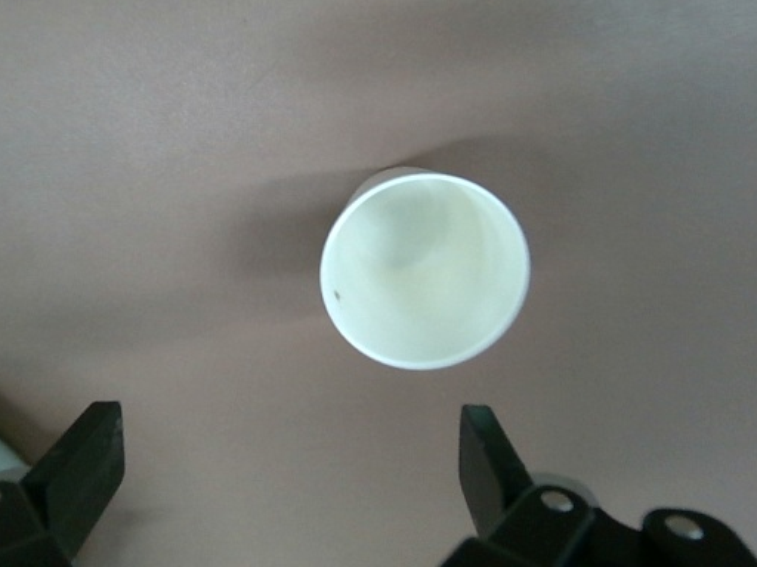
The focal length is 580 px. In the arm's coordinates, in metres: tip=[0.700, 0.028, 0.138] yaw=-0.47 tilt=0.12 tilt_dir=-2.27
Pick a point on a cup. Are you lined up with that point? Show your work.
Cup: at (426, 253)
Going straight down, the gripper lands at: (315, 280)
Offset right in the image ≈ 0.058 m
Offset up in the image ≈ 0.015 m
Image right, in the arm's axes = (cos(yaw), sin(yaw)) = (cos(-0.47), sin(-0.47)) = (0.892, -0.453)
Image up, in the arm's axes = (-sin(yaw), cos(yaw)) = (0.453, 0.892)
Move = offset right × image right + offset up × image up = 0.058 × (0.892, -0.453) + 0.015 × (0.453, 0.892) = (0.059, -0.013) m
New position = tip + move = (0.700, 0.028) + (0.059, -0.013) = (0.759, 0.015) m
Length of the move = √(0.059² + (-0.013)²) = 0.060 m
Lined up (within 0.02 m)? 0.060 ≥ 0.02, so no
